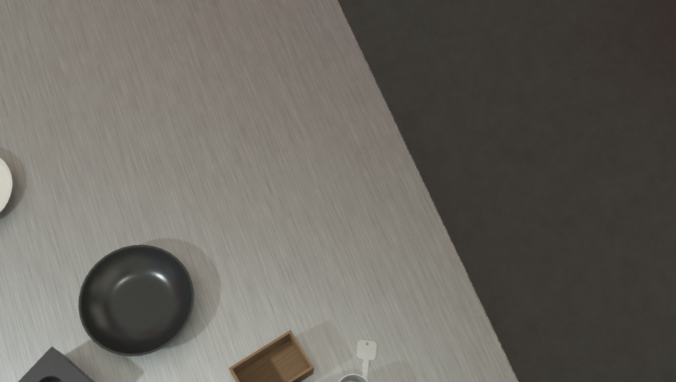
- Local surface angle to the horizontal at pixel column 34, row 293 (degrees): 0
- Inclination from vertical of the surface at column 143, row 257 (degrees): 42
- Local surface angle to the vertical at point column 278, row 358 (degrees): 90
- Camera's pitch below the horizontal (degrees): 68
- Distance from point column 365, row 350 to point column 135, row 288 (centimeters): 30.7
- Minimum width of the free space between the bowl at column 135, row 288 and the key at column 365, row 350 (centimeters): 21.3
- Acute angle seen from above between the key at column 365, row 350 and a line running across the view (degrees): 83
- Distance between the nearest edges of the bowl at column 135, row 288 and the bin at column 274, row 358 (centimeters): 7.7
